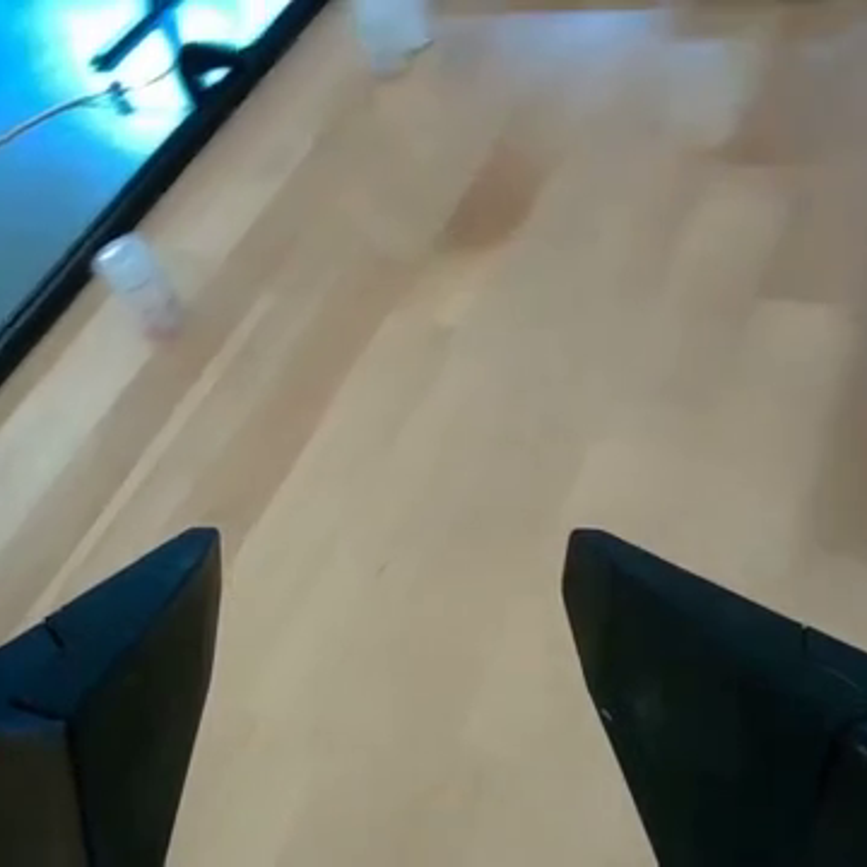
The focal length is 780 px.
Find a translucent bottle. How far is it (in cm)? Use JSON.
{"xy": [128, 266], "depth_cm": 48.3}
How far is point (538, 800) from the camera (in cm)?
29.7
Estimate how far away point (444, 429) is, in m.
0.411
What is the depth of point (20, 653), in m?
0.070
